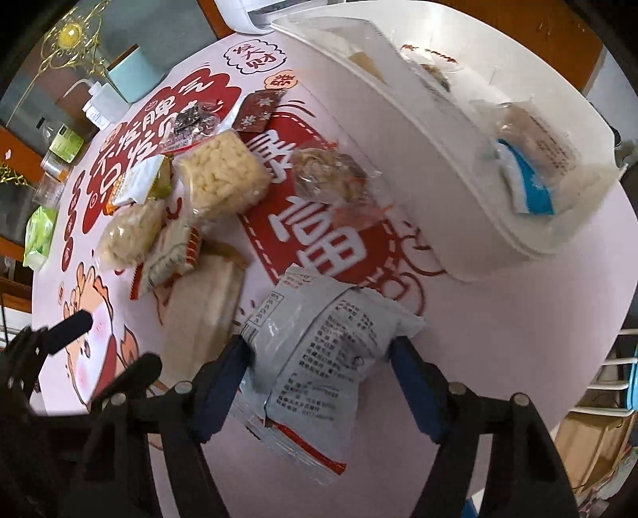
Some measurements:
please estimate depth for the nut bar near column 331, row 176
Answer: About 148 millimeters.
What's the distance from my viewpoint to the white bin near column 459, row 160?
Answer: About 75 millimeters from the camera.
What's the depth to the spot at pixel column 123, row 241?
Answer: The depth is 161 millimeters.
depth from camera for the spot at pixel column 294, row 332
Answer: The spot at pixel column 294, row 332 sits about 107 millimeters away.
